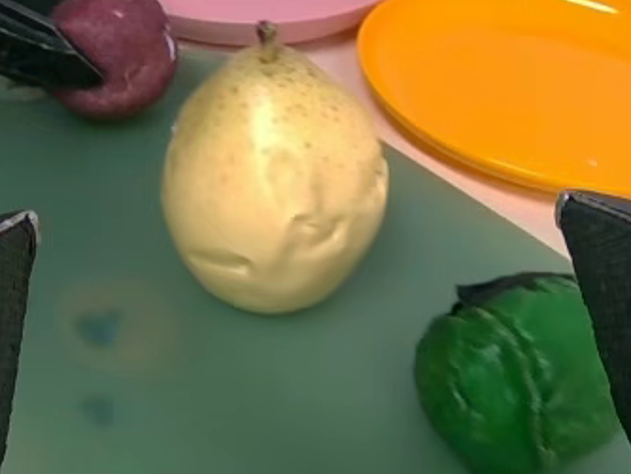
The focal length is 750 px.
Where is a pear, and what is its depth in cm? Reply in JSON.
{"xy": [274, 172], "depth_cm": 21.1}
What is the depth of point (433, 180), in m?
0.314
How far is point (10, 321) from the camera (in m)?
0.089
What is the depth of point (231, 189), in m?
0.214
